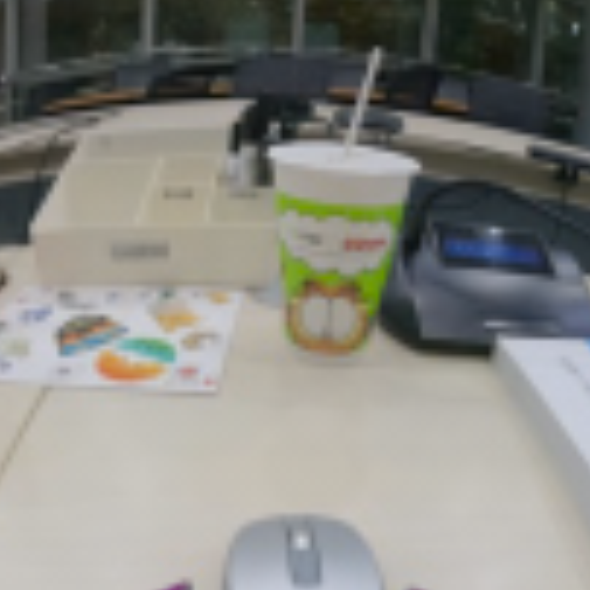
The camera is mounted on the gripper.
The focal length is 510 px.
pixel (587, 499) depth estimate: 224 millimetres
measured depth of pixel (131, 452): 257 millimetres
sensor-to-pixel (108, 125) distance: 1552 millimetres
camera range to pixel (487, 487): 246 millimetres
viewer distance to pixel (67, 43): 4200 millimetres
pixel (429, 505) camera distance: 234 millimetres
